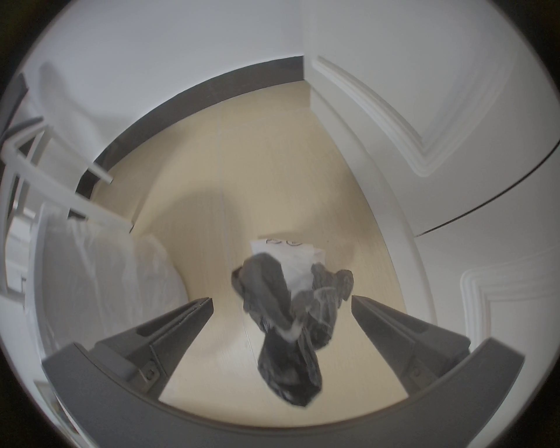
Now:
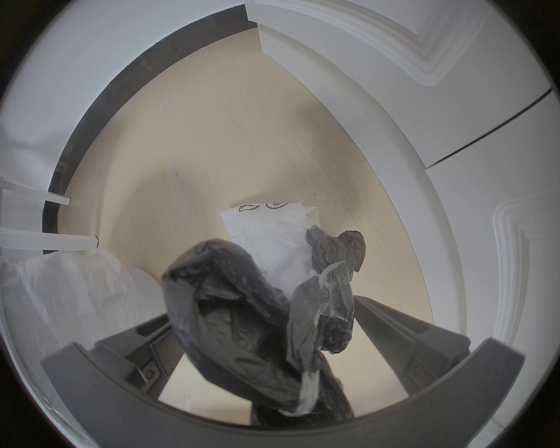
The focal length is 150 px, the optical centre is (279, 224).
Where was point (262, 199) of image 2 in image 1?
[286, 237]
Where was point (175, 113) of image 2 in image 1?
[230, 145]
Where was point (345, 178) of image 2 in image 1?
[354, 233]
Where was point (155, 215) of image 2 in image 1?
[196, 224]
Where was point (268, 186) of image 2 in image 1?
[293, 227]
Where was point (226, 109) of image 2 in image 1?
[273, 155]
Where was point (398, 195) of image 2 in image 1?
[395, 254]
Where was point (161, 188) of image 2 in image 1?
[207, 204]
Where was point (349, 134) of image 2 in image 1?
[366, 196]
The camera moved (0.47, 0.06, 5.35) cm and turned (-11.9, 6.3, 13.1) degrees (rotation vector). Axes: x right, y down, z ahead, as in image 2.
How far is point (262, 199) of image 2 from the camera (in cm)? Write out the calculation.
Match in image 1: (286, 237)
Lens distortion: small
Corrected for the turn = (286, 237) rotated by (11.9, -6.3, -13.1) degrees = (269, 206)
Disparity in x = 269 - 262 = 7 px, too small to triangulate
Depth by eye ≈ 18.7 cm
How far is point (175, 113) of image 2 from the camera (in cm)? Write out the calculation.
Match in image 1: (230, 145)
Lens distortion: too large to triangulate
Depth by eye ≈ 21.2 cm
